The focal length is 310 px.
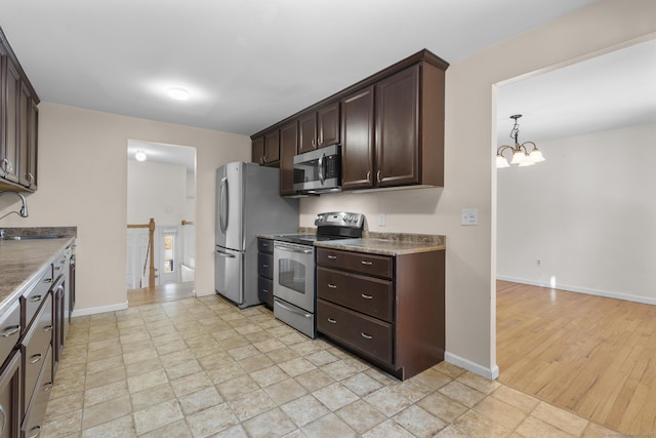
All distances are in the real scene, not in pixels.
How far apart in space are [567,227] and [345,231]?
11.7 feet

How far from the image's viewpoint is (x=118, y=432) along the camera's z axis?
157cm

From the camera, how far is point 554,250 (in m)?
4.74

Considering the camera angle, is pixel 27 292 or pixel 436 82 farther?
pixel 436 82

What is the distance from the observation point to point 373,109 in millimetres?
2586

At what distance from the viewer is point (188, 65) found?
2.45 meters

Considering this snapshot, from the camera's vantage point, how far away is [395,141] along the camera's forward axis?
7.90 feet

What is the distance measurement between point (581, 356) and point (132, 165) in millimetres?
7651

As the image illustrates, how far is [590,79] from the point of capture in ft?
8.93

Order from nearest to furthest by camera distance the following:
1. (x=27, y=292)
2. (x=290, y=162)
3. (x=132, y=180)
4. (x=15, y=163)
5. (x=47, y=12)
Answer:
(x=27, y=292)
(x=47, y=12)
(x=15, y=163)
(x=290, y=162)
(x=132, y=180)

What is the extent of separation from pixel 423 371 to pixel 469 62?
88.4 inches

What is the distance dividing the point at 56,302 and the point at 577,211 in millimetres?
5884

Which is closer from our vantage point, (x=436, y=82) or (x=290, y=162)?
(x=436, y=82)

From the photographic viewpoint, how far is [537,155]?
3.61 meters

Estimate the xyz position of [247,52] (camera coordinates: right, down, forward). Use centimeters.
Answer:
(-58, -120, 226)

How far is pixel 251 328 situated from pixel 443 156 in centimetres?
232

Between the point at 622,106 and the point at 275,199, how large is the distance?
3.95m

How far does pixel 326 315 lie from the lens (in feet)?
8.52

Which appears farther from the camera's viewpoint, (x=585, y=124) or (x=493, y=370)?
(x=585, y=124)

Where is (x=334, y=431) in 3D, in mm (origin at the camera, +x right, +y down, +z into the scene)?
(34, 1081, 1593)

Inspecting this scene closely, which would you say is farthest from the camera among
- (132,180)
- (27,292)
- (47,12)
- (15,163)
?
(132,180)

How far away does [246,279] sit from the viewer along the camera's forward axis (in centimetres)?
365

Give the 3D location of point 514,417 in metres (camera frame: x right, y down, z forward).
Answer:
(1.01, 1.08, 1.70)
